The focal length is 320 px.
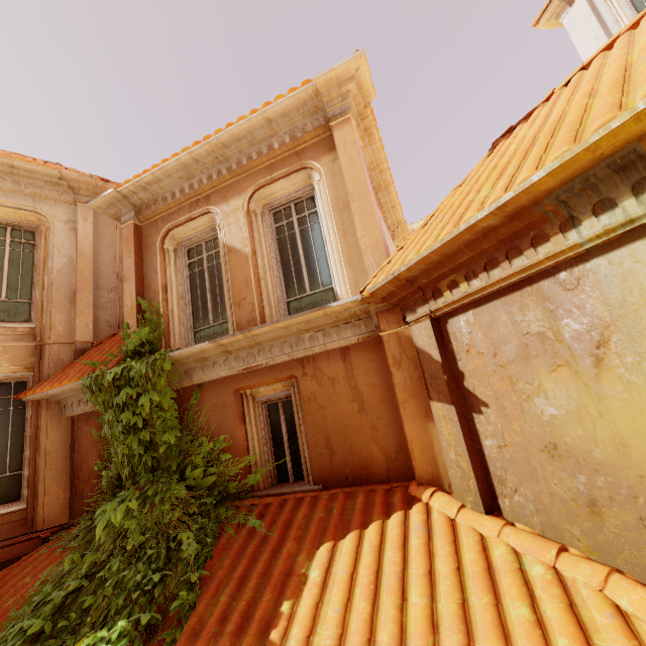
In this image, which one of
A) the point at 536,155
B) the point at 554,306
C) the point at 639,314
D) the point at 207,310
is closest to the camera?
the point at 639,314

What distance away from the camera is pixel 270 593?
3.45 metres

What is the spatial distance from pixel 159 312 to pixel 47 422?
11.6ft

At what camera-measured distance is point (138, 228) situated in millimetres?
7262

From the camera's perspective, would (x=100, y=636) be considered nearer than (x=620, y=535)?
No

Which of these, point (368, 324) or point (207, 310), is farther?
point (207, 310)

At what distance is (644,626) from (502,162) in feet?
13.9

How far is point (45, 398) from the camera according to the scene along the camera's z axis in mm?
7105

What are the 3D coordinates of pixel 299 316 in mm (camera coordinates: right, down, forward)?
(-359, -99, 4887)

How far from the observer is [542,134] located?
318 cm

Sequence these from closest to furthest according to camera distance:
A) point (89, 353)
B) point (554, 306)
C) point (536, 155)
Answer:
point (536, 155) < point (554, 306) < point (89, 353)

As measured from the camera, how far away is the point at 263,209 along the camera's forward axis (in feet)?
21.3

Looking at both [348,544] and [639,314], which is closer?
[639,314]

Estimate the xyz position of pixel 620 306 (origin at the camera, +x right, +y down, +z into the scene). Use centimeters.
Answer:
(235, -13, 255)

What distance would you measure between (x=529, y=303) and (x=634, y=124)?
154cm

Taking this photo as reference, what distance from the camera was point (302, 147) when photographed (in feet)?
19.9

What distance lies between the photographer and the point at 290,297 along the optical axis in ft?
20.0

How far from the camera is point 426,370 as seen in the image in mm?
4086

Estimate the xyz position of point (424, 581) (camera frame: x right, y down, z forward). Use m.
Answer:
(0.95, 2.43, 3.03)

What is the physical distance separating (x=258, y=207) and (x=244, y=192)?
1.31 ft

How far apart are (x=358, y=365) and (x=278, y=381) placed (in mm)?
1475

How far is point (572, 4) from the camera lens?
11.4 metres

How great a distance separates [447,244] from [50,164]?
12.2 metres
